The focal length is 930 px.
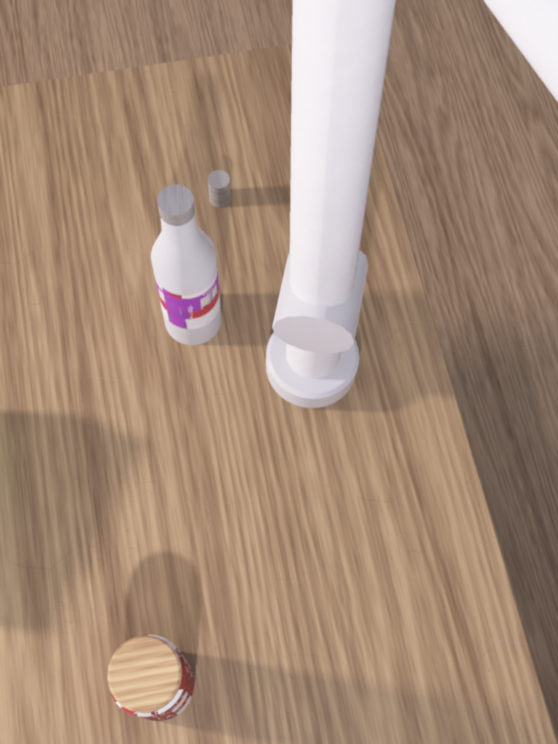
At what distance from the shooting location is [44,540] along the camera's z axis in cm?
89.9

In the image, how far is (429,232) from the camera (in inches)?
82.04

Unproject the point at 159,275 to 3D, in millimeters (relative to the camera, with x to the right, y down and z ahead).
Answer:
(-110, -88, 857)

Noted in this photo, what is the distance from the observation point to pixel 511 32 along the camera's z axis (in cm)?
42.6

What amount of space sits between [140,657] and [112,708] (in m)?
0.141

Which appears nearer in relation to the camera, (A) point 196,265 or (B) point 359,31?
(B) point 359,31

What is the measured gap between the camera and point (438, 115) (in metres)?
2.206

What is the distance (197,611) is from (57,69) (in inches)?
67.52

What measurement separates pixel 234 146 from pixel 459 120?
4.155 ft

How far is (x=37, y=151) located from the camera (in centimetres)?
106.7

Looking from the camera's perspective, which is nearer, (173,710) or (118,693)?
(118,693)

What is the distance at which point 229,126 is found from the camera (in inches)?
42.74

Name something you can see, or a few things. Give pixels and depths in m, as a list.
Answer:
- jar (150, 678): 0.728 m
- cylinder (219, 188): 1.009 m

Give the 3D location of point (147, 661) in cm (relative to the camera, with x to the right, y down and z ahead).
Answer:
(-10.3, 22.7, 73.3)

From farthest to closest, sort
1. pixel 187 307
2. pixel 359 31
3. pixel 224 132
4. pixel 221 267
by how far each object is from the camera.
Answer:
pixel 224 132 > pixel 221 267 > pixel 187 307 > pixel 359 31

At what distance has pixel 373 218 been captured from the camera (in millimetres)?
1043

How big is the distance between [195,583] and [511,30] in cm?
61.3

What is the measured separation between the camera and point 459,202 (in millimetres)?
2116
